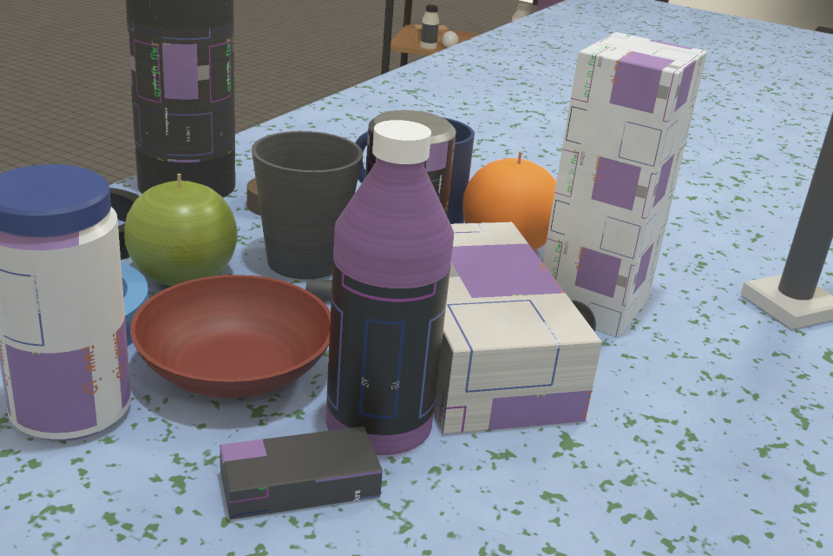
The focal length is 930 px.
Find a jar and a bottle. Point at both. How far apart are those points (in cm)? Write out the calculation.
Jar: pixel (61, 303), depth ≈ 48.8 cm
Bottle: pixel (390, 295), depth ≈ 49.6 cm
Gap in the image plane ≈ 17.2 cm
Depth gap = 49.6 − 48.8 = 0.8 cm
Straight-line distance = √(gap in the image plane² + depth gap²) = √(17.2² + 0.8²) = 17.2 cm
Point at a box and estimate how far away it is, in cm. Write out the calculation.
Location: (298, 472)
Edges: (222, 482), (378, 458)
Apparent span = √((378 − 222)² + (482 − 458)²) = 158 px
Physical span ≈ 8.5 cm
Distance from the camera = focal length × physical span ÷ apparent span = 930 × 8.5 ÷ 158 = 50.0 cm
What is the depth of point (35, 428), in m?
0.525
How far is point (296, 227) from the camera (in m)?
0.695
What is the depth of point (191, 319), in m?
0.635
